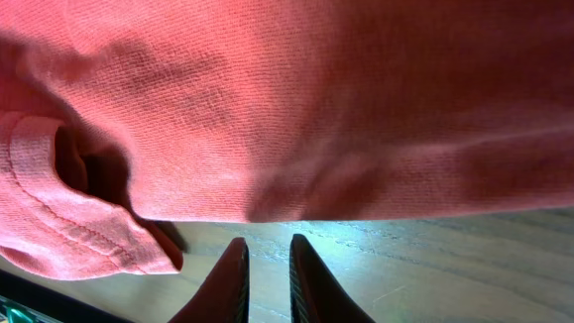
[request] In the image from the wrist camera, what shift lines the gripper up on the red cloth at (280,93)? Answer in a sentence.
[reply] Correction is 0.3 cm to the right and 5.3 cm up.
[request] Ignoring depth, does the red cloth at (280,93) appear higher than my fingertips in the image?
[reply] Yes.
